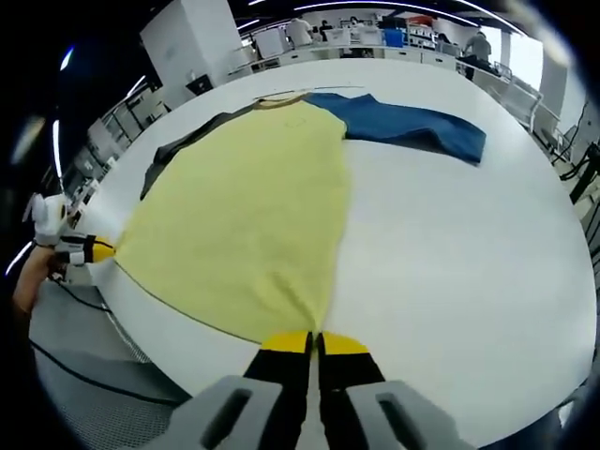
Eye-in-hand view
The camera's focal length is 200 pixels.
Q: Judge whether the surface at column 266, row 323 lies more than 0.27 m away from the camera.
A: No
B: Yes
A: A
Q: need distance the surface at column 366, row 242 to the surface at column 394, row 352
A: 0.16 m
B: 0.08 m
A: B
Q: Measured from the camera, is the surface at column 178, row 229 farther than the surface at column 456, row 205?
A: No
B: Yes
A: B
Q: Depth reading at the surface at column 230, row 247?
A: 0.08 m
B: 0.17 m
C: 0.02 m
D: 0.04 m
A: B
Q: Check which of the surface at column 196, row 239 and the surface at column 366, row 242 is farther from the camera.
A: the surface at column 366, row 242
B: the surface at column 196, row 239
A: B
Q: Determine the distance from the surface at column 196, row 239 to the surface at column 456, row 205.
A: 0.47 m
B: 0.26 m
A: B
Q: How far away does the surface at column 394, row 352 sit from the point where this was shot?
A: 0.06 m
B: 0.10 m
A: B
